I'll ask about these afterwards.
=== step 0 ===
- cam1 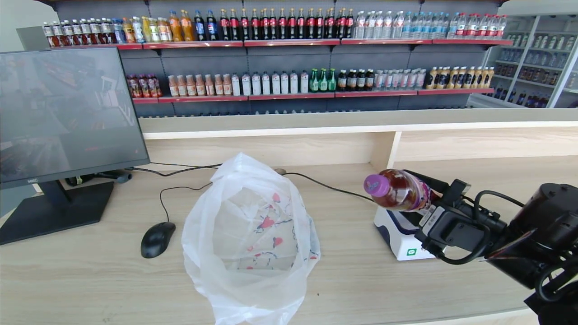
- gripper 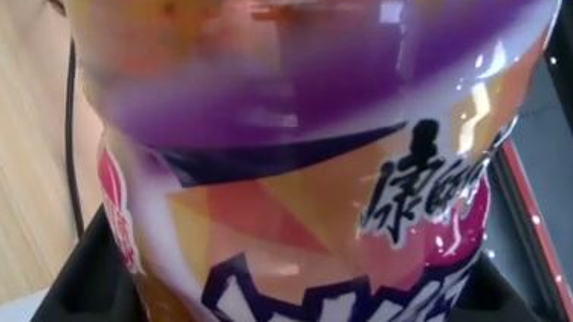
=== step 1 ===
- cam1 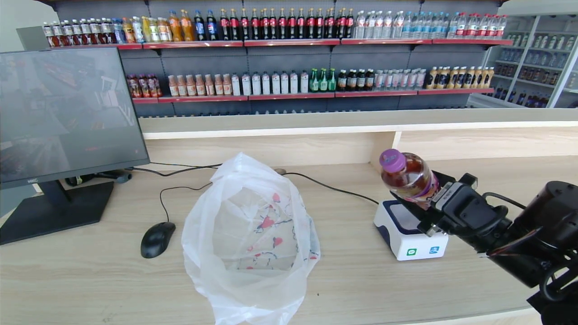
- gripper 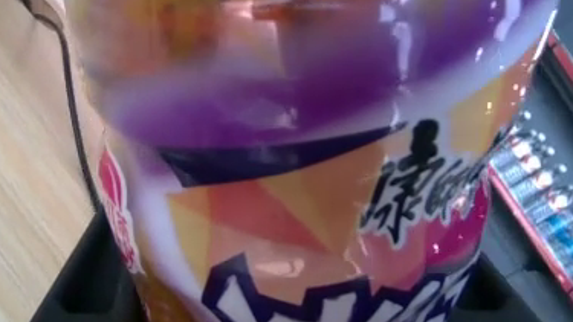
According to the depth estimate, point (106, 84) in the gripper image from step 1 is 2.4 in from the camera.
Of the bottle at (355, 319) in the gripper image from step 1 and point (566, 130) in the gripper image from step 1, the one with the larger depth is point (566, 130) in the gripper image from step 1.
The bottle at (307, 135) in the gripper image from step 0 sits 2.2 in from the camera.
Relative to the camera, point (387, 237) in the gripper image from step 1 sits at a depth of 2.6 in.
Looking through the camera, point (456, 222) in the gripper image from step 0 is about 2.8 in away.
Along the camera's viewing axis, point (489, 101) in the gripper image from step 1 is 2.5 in out.
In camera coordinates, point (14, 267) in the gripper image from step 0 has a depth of 8.5 in.
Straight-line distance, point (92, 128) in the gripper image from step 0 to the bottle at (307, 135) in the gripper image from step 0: 13.6 in.
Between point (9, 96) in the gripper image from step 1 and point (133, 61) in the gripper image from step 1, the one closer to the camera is point (133, 61) in the gripper image from step 1.
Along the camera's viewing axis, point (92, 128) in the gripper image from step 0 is 14.5 in out.
